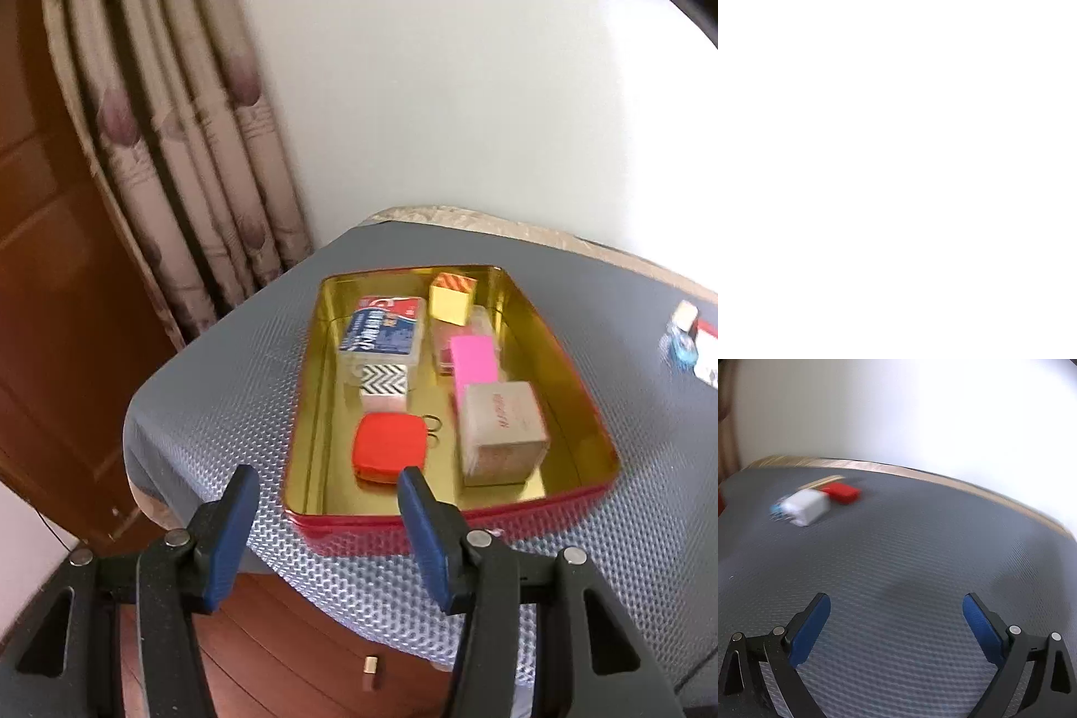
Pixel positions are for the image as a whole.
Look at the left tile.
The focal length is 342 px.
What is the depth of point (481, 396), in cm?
17.8
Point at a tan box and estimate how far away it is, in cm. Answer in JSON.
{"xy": [499, 431], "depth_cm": 15.9}
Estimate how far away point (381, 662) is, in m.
0.49
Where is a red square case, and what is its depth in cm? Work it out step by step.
Location: (389, 448)
Edges: (352, 446), (427, 450)
Size in pixels = √((427 - 352)² + (450 - 446)²) = 75 px
True size ≈ 4.5 cm
Depth = focal length · true size / size in pixels = 342 · 4.5 / 75 = 20.5 cm
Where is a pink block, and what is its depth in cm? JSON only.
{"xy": [474, 362], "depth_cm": 21.9}
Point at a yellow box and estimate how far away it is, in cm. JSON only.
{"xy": [452, 298], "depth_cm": 25.1}
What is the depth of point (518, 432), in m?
0.16
